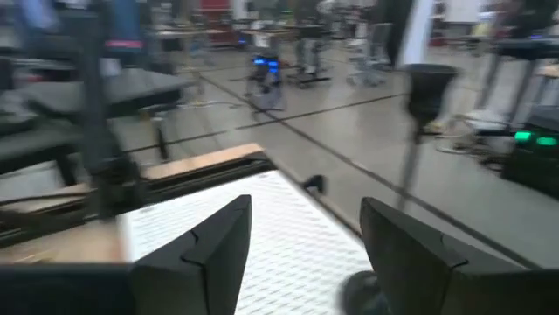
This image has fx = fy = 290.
Q: how far till the fingertips are even with the white perforated platform
Measure in inches.
A: 6.1
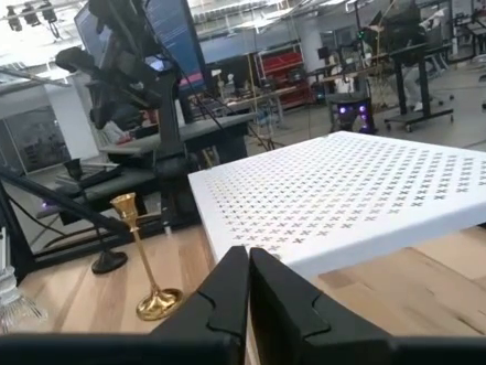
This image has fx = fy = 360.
Q: how far till the fingertips are even with the gold holder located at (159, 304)
Measure in inches.
A: 12.0
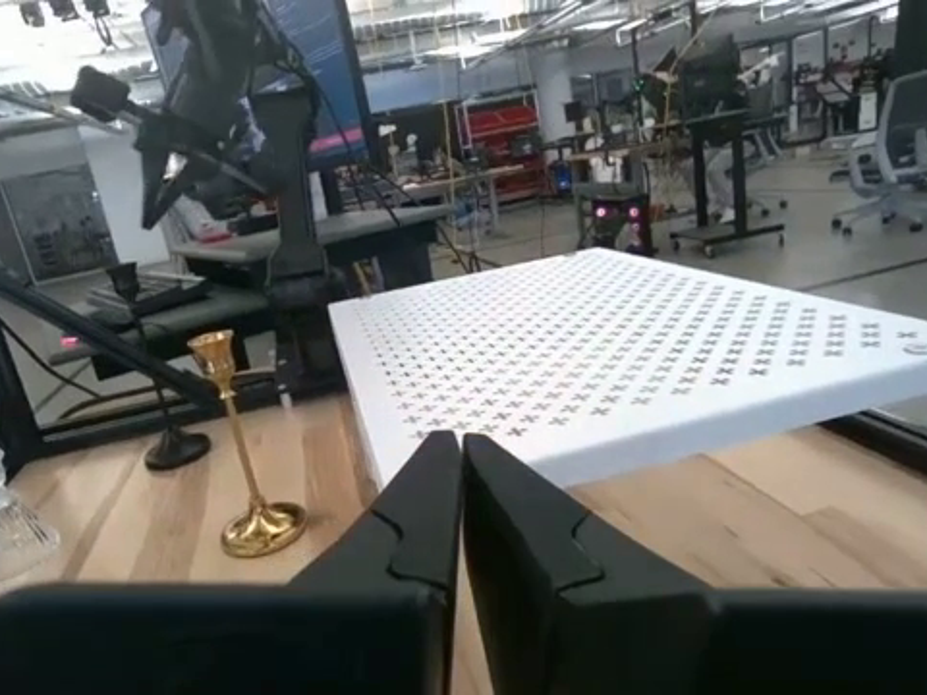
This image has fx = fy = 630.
Q: how far till the fingertips are even with the gold candle holder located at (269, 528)
Measure in inches.
A: 11.9
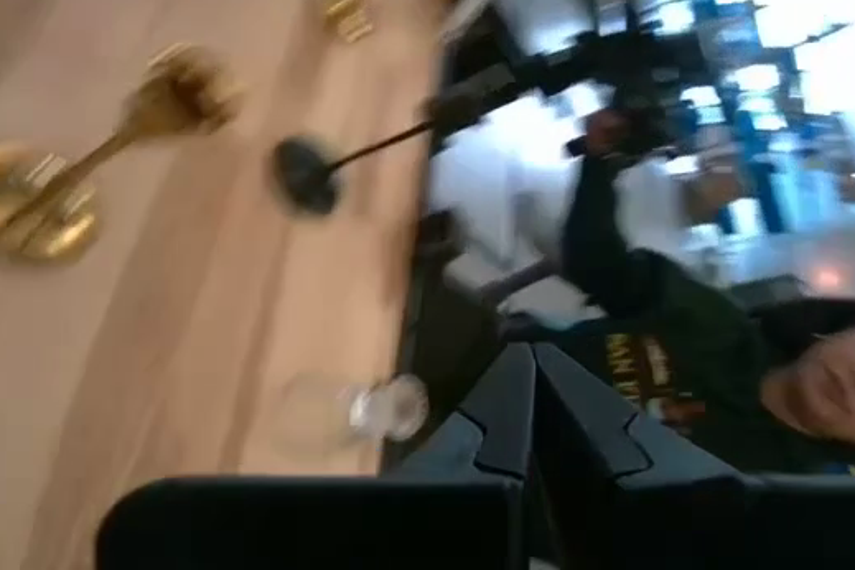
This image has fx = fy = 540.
Q: how far till the fingertips are even with the gold holder located at (25, 193)
Measure in inches.
A: 6.3
